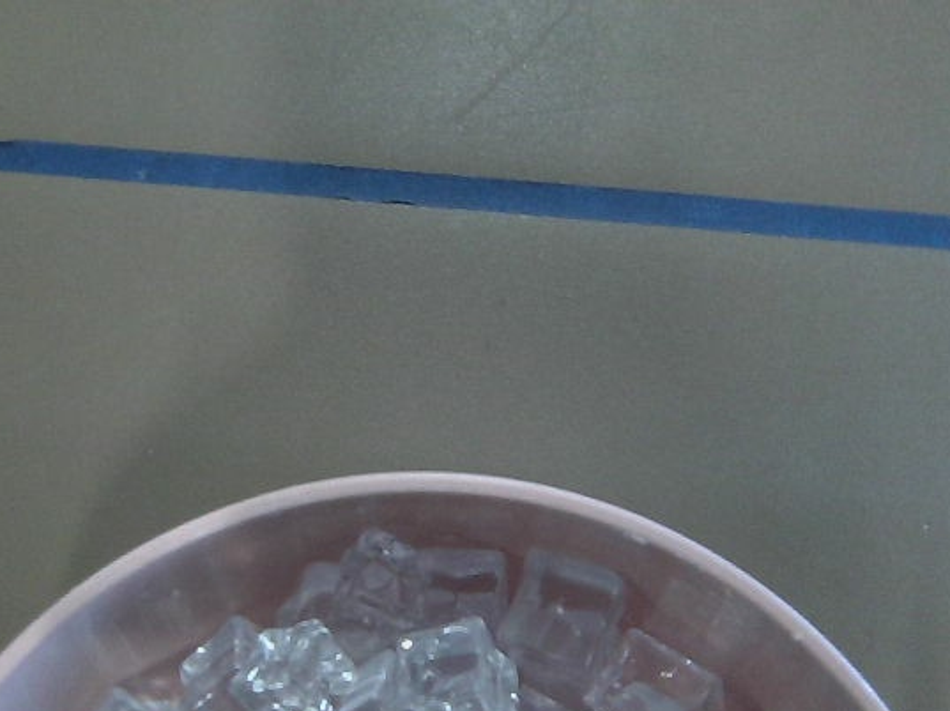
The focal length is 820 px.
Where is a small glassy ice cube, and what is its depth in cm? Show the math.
Location: (559, 623)
Edge pixels: (537, 687), (585, 562)
Apparent size = √((585 − 537)² + (687 − 562)²) = 134 px
Physical size ≈ 3.1 cm
Distance from the camera = focal length × physical size ÷ apparent size = 820 × 3.1 ÷ 134 = 19.0 cm
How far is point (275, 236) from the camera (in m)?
0.246
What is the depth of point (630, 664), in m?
0.186
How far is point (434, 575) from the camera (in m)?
0.193
